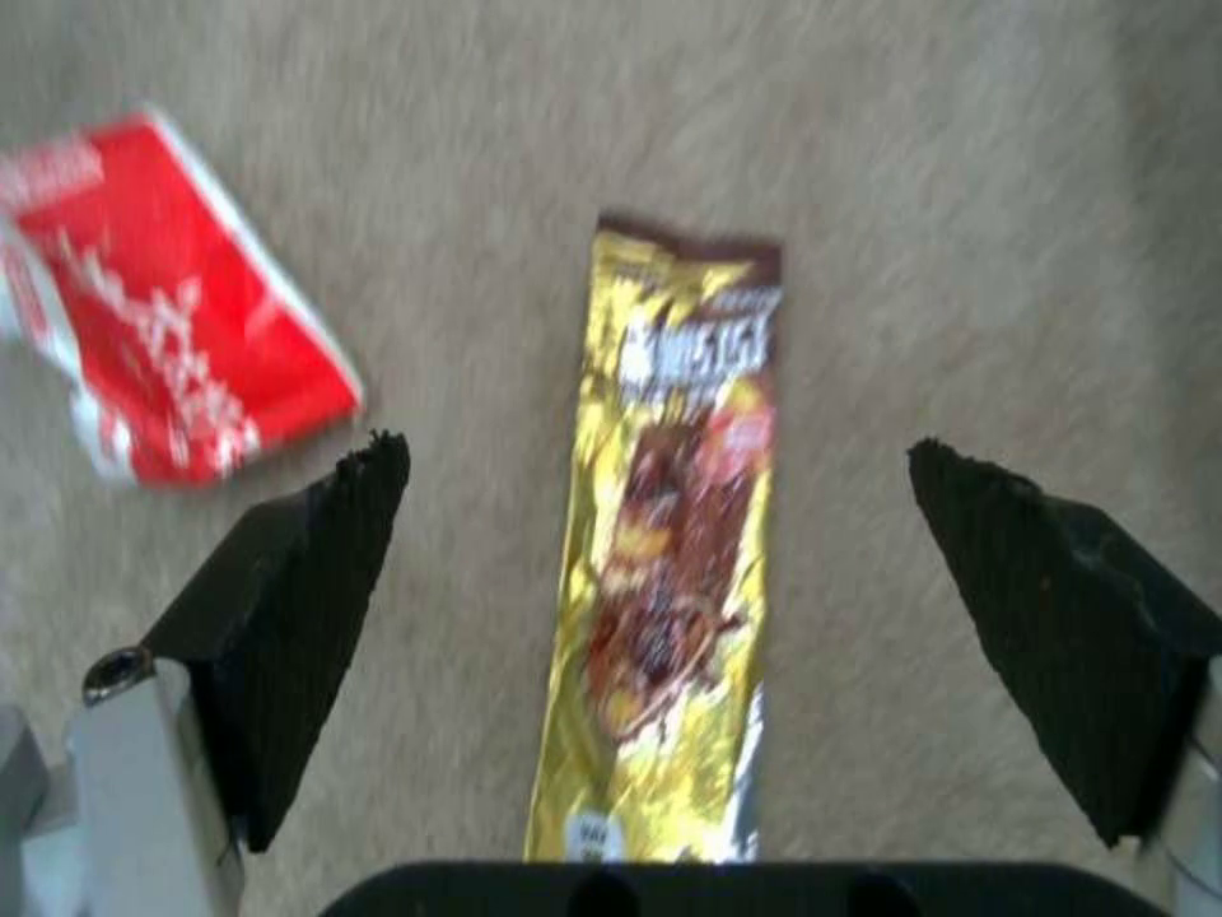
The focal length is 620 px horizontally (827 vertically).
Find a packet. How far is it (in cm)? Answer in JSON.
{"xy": [676, 548], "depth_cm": 22.3}
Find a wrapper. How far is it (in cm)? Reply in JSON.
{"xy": [167, 355], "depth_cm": 23.0}
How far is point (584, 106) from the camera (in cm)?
27.9
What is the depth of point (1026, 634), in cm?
9.4
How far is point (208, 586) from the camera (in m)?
0.077
